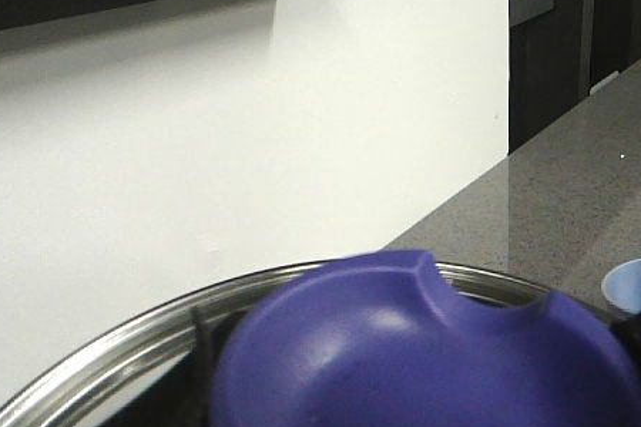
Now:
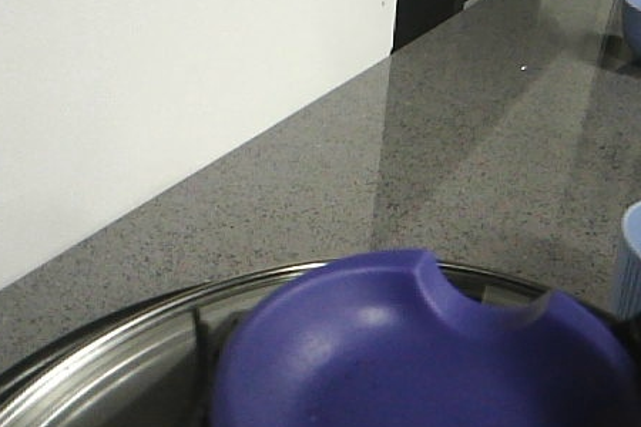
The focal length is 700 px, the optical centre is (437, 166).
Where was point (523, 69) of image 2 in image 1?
[622, 157]
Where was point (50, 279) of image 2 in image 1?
hidden
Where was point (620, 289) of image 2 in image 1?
out of view
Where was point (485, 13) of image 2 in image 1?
[590, 109]
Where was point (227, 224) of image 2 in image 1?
hidden
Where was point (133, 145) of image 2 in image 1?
[320, 247]
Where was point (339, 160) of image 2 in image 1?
[464, 246]
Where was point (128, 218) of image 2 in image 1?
hidden
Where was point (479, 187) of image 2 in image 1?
[574, 261]
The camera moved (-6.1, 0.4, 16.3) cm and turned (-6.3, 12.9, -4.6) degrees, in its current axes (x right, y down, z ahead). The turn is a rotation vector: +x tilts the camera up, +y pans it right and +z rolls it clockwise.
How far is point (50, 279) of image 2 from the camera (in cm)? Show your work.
Same point in image 1: hidden, so can't triangulate
Estimated depth ~ 39.0 cm
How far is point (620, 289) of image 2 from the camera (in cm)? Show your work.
Same point in image 1: out of view, so can't triangulate
Estimated depth ~ 33.2 cm
